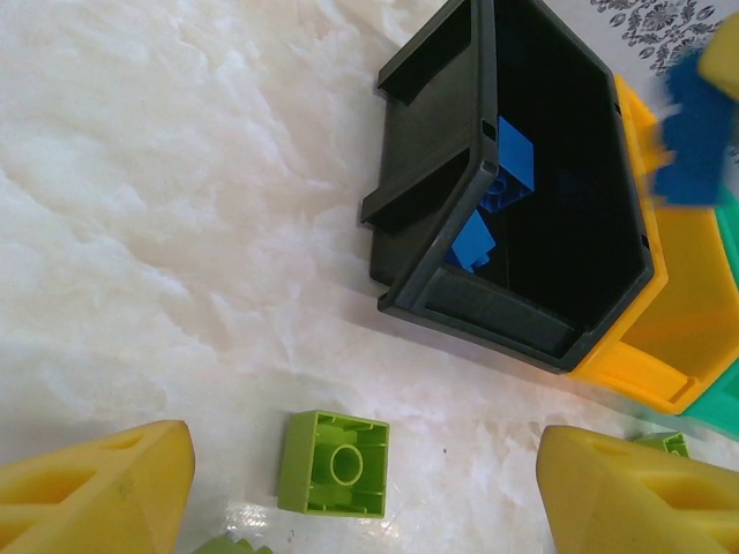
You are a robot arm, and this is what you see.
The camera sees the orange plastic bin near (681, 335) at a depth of 298 millimetres.
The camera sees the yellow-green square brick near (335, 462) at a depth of 159 millimetres.
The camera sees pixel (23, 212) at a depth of 140 millimetres.
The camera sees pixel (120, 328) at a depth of 146 millimetres.
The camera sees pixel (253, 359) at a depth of 169 millimetres.
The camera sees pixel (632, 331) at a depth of 323 millimetres.
